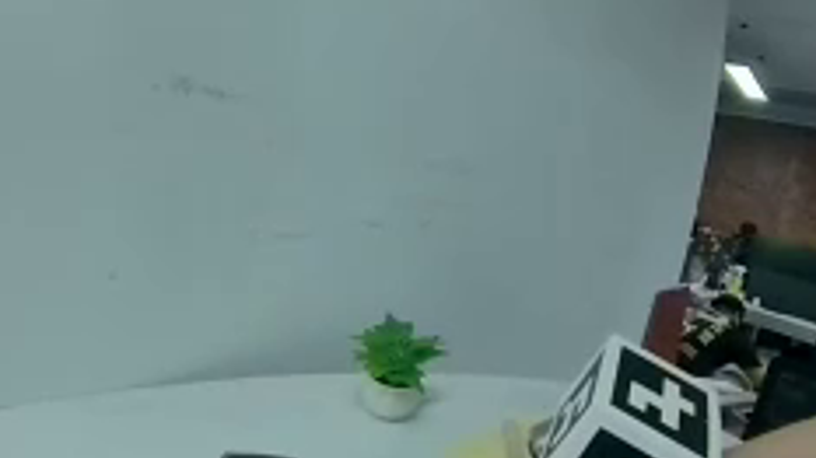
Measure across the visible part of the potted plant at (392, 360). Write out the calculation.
True size: about 10.2 cm
Edges: (371, 410), (408, 323)
Apparent size = sqrt((408 - 371)^2 + (410 - 323)^2) = 95 px
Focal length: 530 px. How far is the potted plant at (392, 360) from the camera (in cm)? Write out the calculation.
Distance = focal length * true size / apparent size = 530 * 10.2 / 95 = 56.9 cm
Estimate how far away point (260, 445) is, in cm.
48.1
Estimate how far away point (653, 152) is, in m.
1.331
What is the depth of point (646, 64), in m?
1.169
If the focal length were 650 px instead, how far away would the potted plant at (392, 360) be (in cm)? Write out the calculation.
Distance = focal length * true size / apparent size = 650 * 10.2 / 95 = 69.8 cm
